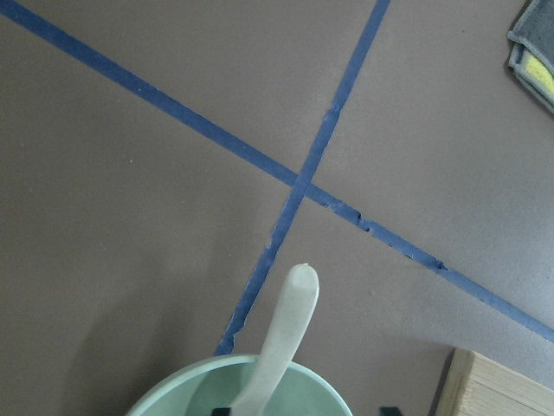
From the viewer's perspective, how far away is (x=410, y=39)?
30.9 cm

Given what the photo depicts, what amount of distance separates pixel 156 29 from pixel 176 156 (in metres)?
0.08

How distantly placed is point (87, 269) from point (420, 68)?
27.1 cm

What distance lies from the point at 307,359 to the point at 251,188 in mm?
116

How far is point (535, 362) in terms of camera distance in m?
0.33

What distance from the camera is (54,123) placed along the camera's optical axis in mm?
217

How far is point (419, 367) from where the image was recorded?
290 millimetres

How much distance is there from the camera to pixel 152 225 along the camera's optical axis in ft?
0.76

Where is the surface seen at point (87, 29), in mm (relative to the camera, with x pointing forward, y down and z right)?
(226, -102, -107)

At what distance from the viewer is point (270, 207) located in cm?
25.8

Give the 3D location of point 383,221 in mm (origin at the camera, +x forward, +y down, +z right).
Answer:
(288, 8, 76)

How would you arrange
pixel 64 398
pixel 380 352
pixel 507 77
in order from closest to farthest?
pixel 64 398, pixel 380 352, pixel 507 77

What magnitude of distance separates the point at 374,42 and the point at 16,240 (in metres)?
0.26

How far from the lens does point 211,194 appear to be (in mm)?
245

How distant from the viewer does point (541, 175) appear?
1.151ft

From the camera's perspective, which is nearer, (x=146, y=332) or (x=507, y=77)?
(x=146, y=332)

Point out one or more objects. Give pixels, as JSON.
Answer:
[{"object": "handle", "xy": [291, 321]}]

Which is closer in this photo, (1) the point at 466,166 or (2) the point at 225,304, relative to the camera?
(2) the point at 225,304
